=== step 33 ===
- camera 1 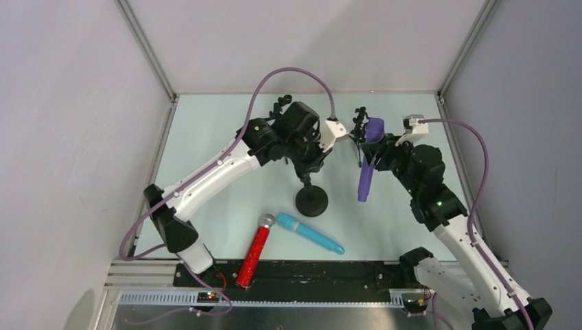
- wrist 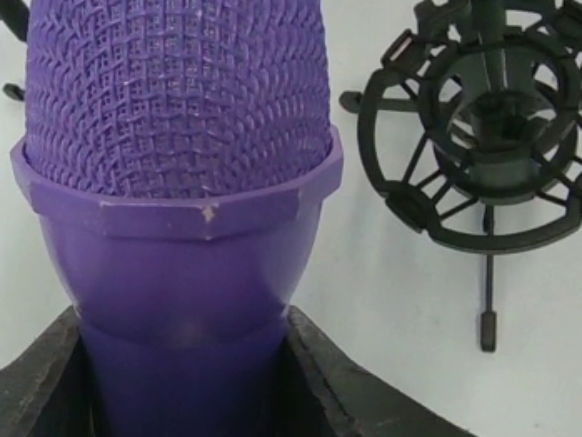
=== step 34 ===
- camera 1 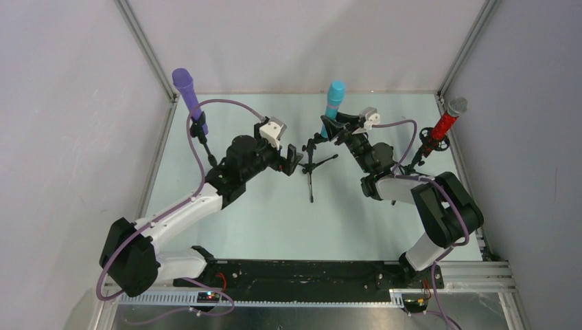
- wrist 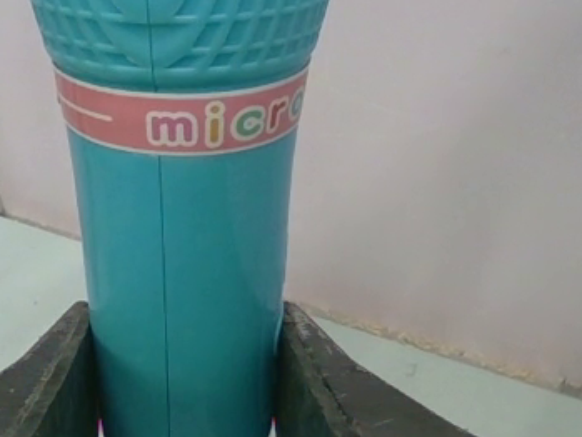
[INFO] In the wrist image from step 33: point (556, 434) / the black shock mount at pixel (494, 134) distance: 18.5 cm.
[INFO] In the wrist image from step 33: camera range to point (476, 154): 25.5 cm.
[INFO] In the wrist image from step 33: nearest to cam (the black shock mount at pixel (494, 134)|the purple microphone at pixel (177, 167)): The purple microphone.
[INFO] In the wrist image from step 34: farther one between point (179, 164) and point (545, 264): Point (545, 264).
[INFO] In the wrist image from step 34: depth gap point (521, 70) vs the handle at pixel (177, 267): 37.0 cm.
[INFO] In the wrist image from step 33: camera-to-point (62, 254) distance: 9.9 cm.
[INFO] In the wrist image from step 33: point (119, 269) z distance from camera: 9.5 cm.
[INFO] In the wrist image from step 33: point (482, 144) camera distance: 26.8 cm.
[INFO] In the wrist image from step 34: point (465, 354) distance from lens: 57.8 cm.
